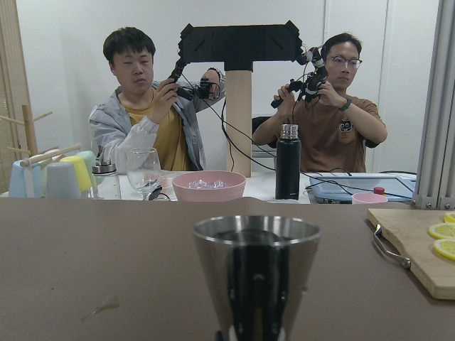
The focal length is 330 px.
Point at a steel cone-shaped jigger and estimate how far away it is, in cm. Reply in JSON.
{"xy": [257, 257], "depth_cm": 12.2}
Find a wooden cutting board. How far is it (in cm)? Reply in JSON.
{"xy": [405, 226], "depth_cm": 49.4}
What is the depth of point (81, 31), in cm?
243.8
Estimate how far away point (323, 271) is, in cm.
41.1
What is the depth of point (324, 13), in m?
2.338
